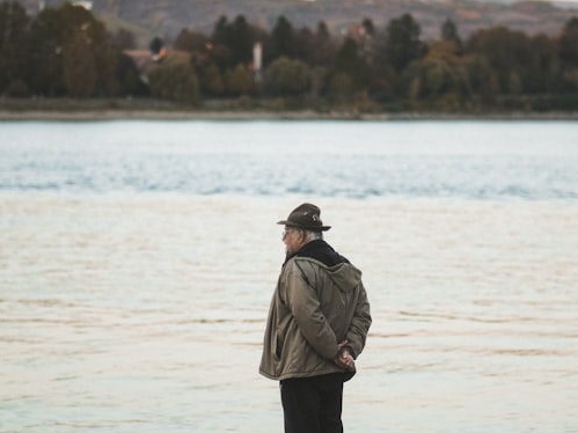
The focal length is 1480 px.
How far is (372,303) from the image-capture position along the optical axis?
27.6 m

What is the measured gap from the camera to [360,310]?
1044 centimetres

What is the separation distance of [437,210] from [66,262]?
24.1 meters

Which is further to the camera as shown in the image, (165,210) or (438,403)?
(165,210)

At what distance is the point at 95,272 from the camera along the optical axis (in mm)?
32837

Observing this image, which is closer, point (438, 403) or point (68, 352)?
point (438, 403)

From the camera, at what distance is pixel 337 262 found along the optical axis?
1030 cm

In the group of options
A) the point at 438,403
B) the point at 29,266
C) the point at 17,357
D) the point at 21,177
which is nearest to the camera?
the point at 438,403

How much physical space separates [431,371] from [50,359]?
17.4 feet

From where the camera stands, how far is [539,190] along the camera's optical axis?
234ft

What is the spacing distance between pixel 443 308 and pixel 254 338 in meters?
5.18

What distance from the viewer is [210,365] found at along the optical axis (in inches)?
800

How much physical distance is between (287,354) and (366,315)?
0.65 metres

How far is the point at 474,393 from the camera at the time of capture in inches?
721

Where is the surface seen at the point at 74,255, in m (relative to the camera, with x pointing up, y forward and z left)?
(-0.97, 37.02, 5.37)

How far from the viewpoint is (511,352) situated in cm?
2163

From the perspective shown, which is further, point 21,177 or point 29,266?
point 21,177

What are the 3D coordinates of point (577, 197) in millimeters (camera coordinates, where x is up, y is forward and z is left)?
(847, 65479, -12774)

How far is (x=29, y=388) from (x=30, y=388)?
14 millimetres

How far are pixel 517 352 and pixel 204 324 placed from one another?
18.1ft

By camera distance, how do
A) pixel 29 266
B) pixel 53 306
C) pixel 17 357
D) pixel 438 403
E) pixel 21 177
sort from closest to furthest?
pixel 438 403 < pixel 17 357 < pixel 53 306 < pixel 29 266 < pixel 21 177

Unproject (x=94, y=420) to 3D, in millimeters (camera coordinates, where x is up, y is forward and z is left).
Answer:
(-2277, 16459, 2167)

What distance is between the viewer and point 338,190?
6982 cm
